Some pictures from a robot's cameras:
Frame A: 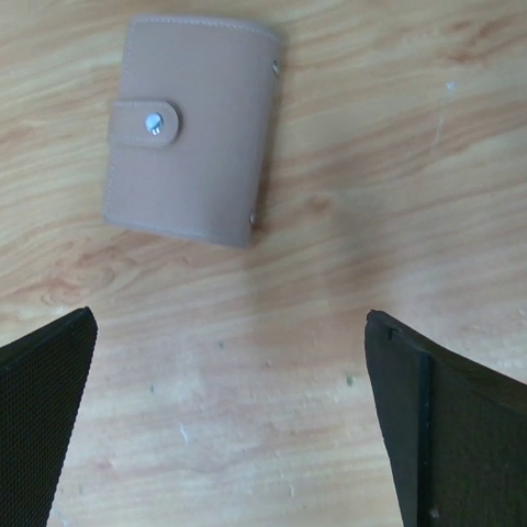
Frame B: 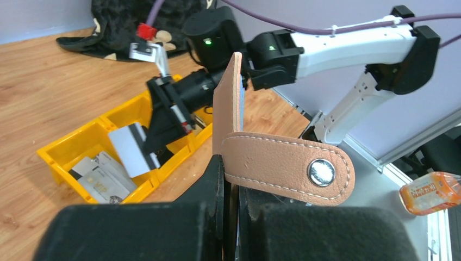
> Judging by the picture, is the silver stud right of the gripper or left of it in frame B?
Right
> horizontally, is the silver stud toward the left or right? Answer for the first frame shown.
Left
